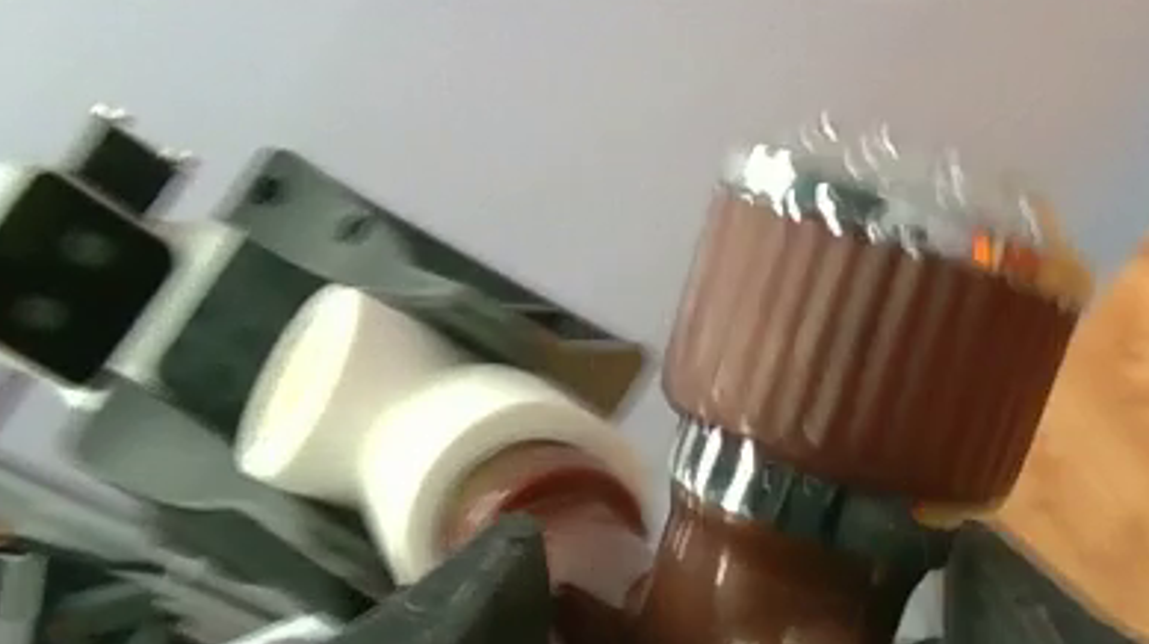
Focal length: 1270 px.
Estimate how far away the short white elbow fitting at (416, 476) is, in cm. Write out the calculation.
Physical span ≈ 3.2 cm
Edge pixels: (374, 540), (490, 365)
Span in the image = sqrt((490 - 374)^2 + (540 - 365)^2) = 210 px
Distance from the camera = focal length * physical span / span in the image = 1270 * 3.2 / 210 = 19.4 cm
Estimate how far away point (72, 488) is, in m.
0.755
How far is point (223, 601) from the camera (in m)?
0.727
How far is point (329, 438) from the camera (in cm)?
19.4
